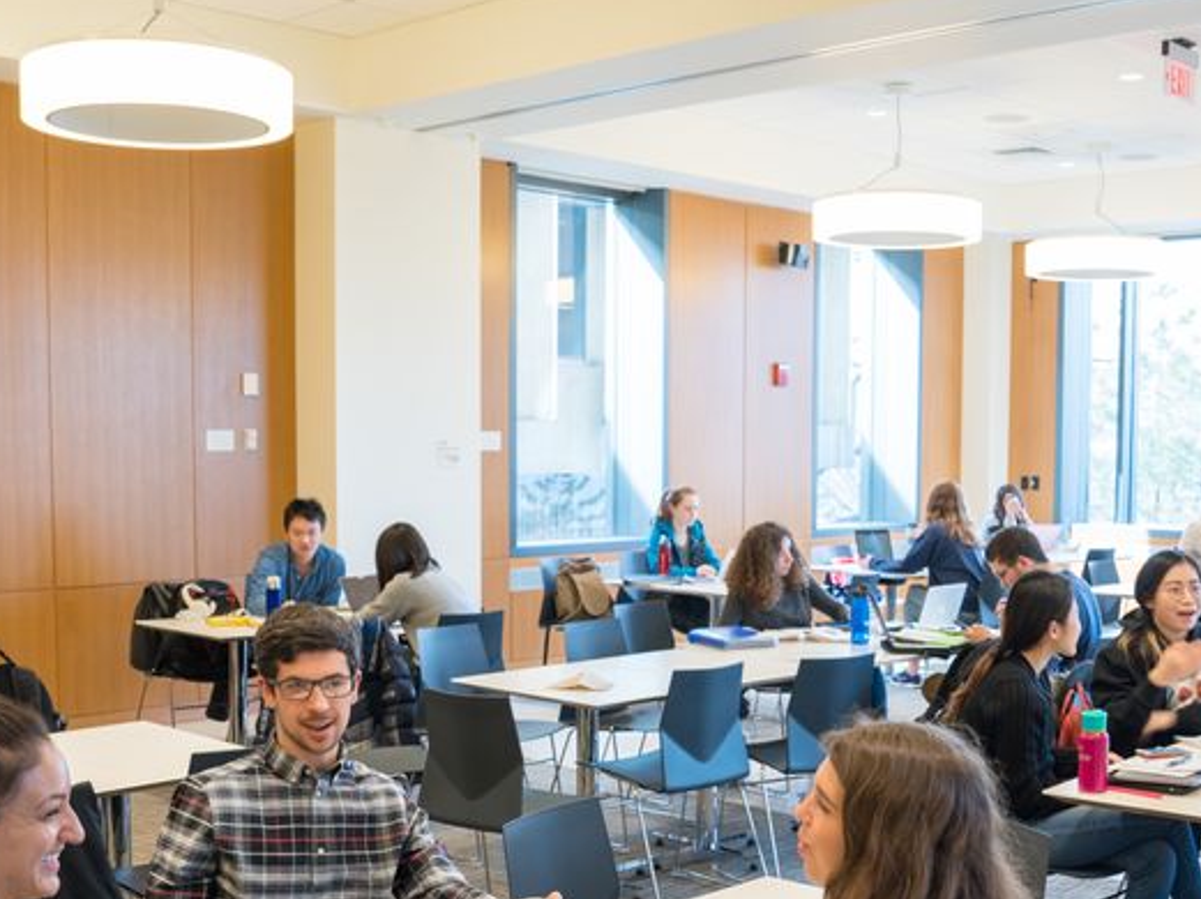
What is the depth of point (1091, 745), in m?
4.36
